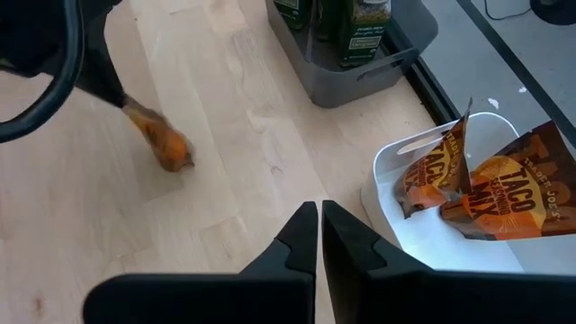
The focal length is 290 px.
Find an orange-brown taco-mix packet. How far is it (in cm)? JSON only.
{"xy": [518, 206], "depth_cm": 23.6}
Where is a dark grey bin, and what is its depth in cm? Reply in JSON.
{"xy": [337, 85], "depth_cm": 29.9}
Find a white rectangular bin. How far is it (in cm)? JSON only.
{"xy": [430, 239], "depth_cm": 29.9}
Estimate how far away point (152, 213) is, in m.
0.31
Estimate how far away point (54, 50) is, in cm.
17.0
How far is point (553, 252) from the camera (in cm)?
25.3
